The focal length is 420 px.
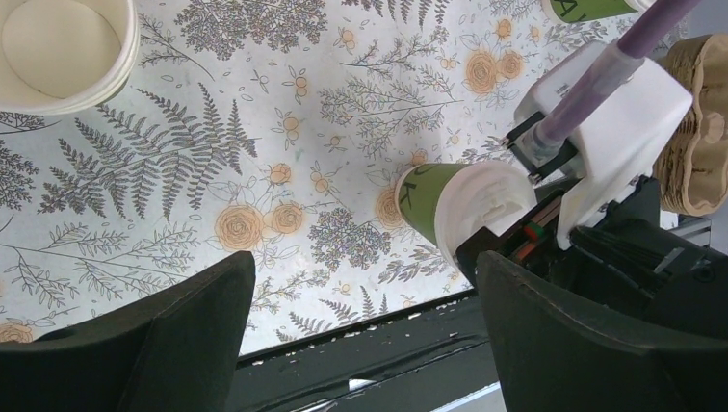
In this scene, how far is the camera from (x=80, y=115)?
297 millimetres

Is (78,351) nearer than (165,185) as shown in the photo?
Yes

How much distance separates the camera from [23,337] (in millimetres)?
300

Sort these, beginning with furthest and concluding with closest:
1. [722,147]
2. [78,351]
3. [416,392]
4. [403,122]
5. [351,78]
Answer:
[722,147] > [416,392] > [403,122] > [351,78] > [78,351]

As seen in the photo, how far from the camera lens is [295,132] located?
0.361 meters

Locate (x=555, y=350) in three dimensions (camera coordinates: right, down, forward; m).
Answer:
(0.041, 0.031, 0.088)

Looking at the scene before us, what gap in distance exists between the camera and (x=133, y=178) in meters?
0.316

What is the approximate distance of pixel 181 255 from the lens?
1.105 ft

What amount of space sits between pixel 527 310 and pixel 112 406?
0.090m

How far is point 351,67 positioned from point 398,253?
7.29 inches

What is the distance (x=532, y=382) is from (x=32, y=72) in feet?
1.021

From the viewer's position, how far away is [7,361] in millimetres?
50

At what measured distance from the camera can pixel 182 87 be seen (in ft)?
1.052

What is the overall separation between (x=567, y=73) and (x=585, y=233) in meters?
0.076

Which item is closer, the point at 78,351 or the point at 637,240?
the point at 78,351

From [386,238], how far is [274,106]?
164mm

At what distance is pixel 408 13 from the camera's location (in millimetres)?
390

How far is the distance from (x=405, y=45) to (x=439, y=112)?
0.073m

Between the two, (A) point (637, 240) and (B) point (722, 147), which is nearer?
(A) point (637, 240)

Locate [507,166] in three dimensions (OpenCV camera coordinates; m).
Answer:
(0.109, -0.030, 0.309)

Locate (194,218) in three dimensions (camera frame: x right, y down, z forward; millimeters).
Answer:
(-137, 10, 337)

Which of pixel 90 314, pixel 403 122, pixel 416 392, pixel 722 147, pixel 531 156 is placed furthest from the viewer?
pixel 722 147

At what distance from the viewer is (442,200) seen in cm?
30.5
